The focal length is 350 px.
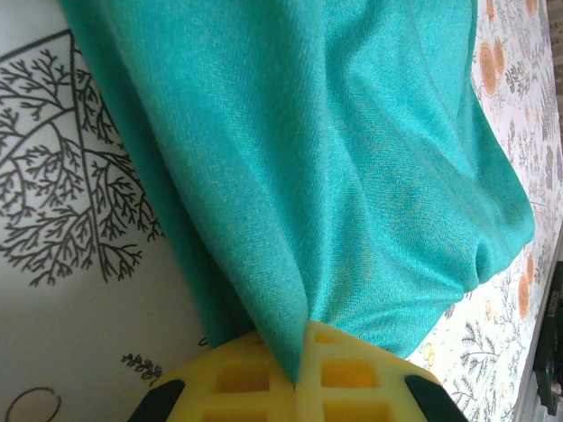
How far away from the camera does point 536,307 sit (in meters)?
0.352

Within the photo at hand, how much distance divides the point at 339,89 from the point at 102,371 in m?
0.102

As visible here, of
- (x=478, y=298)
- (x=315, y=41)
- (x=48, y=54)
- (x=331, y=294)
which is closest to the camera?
(x=48, y=54)

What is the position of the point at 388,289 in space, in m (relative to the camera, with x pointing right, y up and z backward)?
(0.035, -0.026, -0.115)

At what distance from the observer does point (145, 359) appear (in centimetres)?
7.4

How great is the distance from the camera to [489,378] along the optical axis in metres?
0.236

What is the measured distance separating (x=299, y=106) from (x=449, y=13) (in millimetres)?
133

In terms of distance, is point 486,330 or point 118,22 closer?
point 118,22

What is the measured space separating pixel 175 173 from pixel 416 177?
89mm

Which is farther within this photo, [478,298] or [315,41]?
[478,298]

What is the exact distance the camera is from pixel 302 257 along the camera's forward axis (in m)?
0.094

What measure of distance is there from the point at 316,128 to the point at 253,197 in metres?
0.025

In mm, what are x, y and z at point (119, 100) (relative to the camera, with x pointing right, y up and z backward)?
(-33, 22, -71)

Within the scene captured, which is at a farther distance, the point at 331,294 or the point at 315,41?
the point at 331,294

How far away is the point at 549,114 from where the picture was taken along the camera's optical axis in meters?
0.456

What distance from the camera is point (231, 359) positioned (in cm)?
7.2

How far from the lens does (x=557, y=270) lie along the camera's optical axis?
17.21 inches

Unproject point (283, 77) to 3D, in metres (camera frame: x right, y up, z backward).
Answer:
(0.001, 0.032, -0.083)

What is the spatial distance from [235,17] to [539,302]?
42.1 centimetres

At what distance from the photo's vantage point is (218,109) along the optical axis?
3.03 inches

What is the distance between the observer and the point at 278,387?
0.063 meters

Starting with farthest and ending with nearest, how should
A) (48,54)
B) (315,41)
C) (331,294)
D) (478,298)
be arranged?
(478,298) → (331,294) → (315,41) → (48,54)

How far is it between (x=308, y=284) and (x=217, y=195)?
0.039 m
